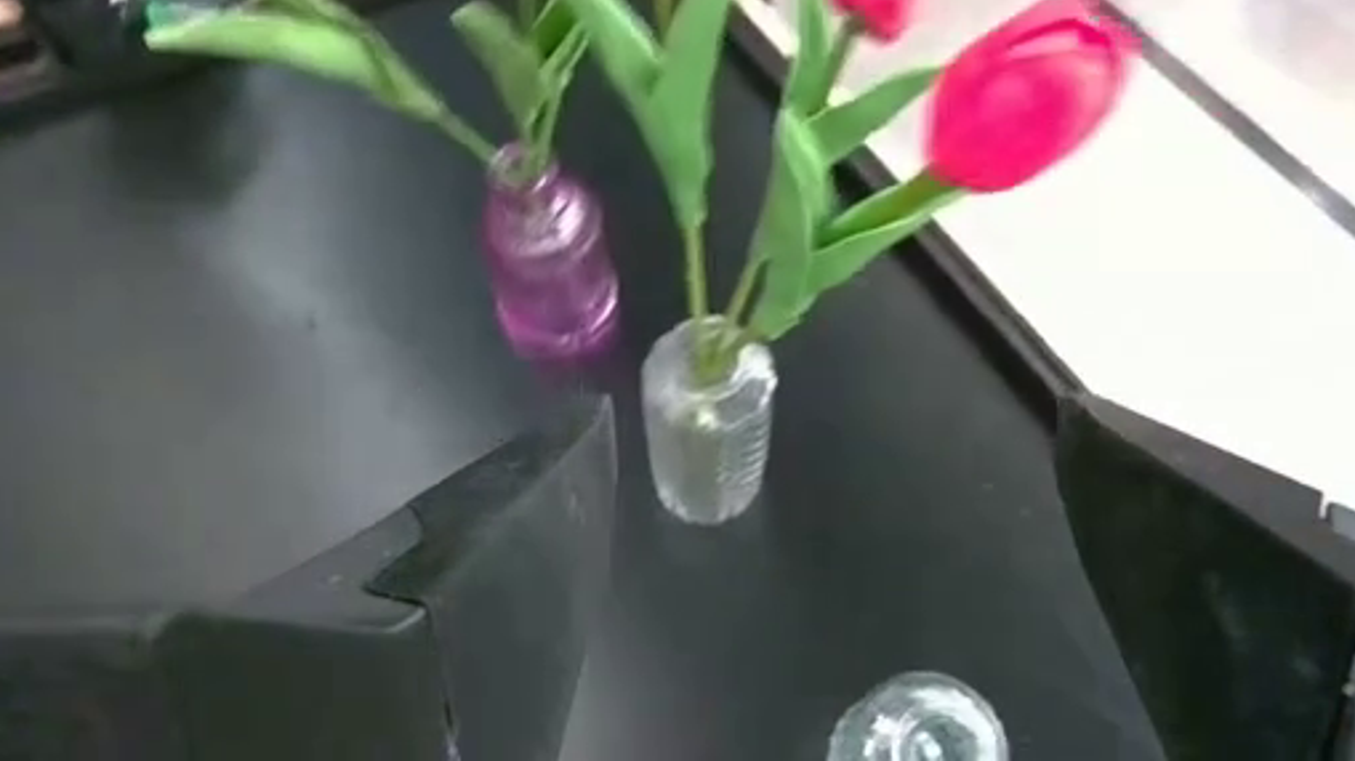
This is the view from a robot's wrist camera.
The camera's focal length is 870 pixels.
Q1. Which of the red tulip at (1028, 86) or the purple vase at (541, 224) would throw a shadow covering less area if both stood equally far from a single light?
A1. the red tulip

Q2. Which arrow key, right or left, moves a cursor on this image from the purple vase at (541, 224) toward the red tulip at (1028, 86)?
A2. right

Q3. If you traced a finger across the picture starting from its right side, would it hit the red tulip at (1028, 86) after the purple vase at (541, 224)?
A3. no

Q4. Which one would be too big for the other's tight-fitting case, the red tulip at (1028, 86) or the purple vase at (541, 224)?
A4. the purple vase

